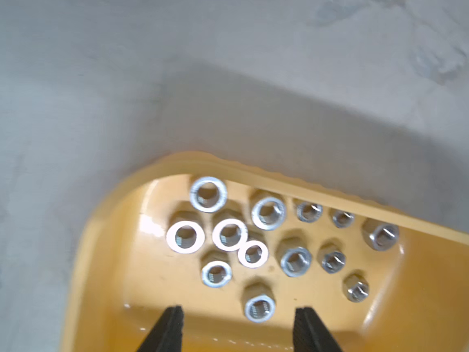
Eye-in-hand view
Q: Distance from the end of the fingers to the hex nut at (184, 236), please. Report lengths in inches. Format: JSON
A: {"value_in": 4.0}
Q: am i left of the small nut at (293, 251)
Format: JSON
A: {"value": true}
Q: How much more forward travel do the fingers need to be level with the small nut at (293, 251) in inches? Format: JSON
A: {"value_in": 3.4}
